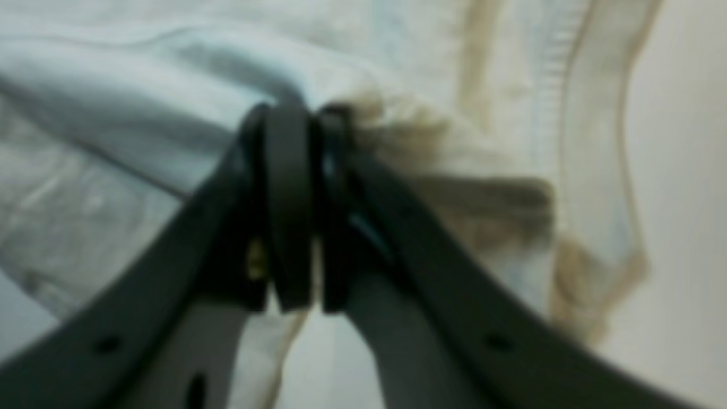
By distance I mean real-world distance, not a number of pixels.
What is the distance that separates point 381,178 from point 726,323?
6.21 inches

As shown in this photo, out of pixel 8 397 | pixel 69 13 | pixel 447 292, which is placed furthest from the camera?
pixel 69 13

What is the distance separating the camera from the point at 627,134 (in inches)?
7.14

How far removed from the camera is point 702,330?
18.6 centimetres

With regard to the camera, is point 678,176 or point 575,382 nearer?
point 575,382

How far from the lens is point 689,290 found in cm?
18.5

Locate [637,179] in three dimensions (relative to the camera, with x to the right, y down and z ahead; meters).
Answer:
(0.095, -0.009, 0.183)

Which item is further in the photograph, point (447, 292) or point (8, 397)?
point (447, 292)

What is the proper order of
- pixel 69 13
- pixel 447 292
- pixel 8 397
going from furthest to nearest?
pixel 69 13 → pixel 447 292 → pixel 8 397

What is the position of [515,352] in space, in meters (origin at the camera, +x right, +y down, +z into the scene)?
(0.017, 0.017, 0.060)

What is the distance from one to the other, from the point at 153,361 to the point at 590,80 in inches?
6.82

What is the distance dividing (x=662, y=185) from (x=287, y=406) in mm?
160

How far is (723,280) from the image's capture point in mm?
184

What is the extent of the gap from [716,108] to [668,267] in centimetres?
5.7

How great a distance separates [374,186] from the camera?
0.093 meters

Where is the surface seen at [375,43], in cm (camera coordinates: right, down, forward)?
(0.4, -5.7, 17.2)

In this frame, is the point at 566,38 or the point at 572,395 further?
the point at 566,38

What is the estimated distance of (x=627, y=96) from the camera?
180mm

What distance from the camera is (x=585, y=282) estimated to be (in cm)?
18.5

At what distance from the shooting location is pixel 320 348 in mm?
194

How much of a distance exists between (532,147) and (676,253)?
62mm

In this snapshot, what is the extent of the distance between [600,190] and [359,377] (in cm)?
11.1

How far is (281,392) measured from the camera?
7.74 inches
